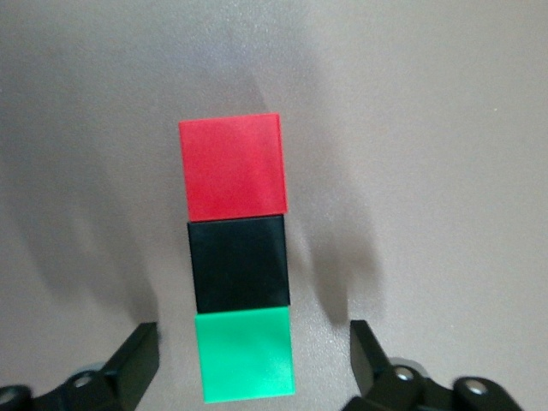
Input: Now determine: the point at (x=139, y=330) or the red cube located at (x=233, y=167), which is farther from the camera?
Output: the point at (x=139, y=330)
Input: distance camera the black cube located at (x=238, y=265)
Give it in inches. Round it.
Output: 5 inches
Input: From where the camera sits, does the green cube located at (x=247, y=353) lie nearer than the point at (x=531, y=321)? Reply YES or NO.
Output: YES
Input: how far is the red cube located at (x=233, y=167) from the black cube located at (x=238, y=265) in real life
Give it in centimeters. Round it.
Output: 3 centimeters
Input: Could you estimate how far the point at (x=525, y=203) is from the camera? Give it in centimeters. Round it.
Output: 16 centimeters
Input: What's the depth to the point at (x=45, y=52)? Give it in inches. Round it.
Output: 6 inches
